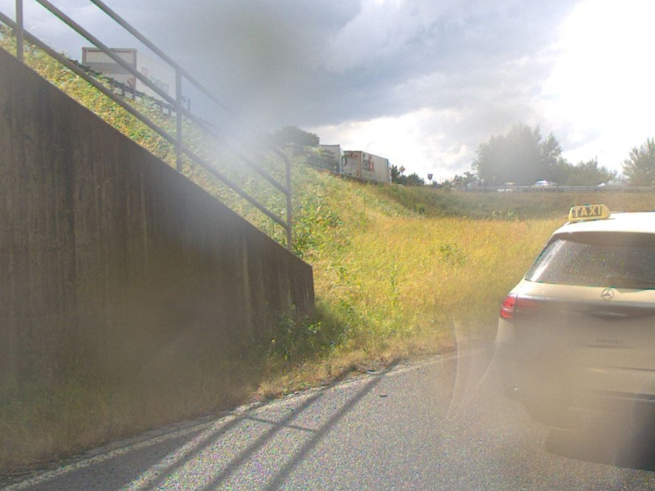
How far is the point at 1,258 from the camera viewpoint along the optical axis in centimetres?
912

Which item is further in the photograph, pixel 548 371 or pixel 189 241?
pixel 189 241

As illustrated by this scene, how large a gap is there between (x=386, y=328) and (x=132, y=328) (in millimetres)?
3733

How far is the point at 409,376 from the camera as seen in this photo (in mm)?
9354

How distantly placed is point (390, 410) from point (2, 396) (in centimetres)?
285

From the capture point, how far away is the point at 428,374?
9255mm

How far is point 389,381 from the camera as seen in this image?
9050 millimetres

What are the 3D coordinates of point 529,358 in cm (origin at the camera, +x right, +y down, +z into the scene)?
(129, 69, 654)

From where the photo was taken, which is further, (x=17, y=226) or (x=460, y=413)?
(x=17, y=226)

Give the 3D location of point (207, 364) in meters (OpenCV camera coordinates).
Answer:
(-1.16, 1.10, 10.33)

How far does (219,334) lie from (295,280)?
154cm

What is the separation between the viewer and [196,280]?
1135 cm

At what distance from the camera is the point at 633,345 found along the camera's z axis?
6109 mm

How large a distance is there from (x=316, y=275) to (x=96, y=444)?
7.04 meters

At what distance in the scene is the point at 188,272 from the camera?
36.5 ft

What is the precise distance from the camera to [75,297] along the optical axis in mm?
9877

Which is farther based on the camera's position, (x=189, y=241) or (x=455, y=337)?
(x=455, y=337)

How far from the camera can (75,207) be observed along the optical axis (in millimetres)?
9898

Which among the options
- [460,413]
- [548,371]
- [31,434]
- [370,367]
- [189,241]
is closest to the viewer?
[548,371]

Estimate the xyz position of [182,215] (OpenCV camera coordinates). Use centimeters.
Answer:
(-151, -30, 1111)

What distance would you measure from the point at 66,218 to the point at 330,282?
4745 millimetres

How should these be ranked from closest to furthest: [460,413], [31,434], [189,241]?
[31,434] → [460,413] → [189,241]

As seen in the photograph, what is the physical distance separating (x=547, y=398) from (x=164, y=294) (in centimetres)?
543
